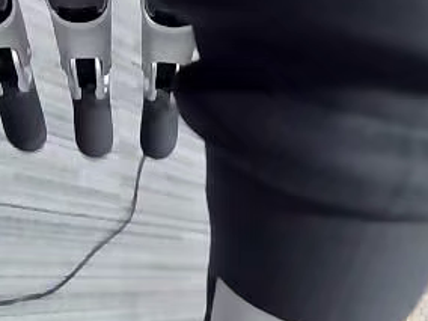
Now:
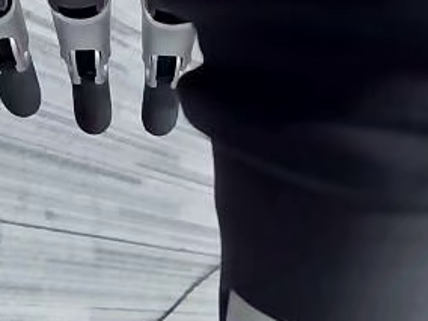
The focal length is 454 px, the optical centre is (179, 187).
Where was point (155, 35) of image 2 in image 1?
on the gripper
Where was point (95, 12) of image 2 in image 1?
on the gripper
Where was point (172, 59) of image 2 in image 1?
on the gripper
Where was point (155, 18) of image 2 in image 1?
on the gripper
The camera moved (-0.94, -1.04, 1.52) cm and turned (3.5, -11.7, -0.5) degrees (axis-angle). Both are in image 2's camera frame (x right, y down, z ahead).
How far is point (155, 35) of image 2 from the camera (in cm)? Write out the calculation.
Match in image 1: it moves with the camera, so can't triangulate
Depth by eye ≈ 14.5 cm
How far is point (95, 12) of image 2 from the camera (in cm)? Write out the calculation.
Match in image 1: it moves with the camera, so can't triangulate
Depth by eye ≈ 14.7 cm
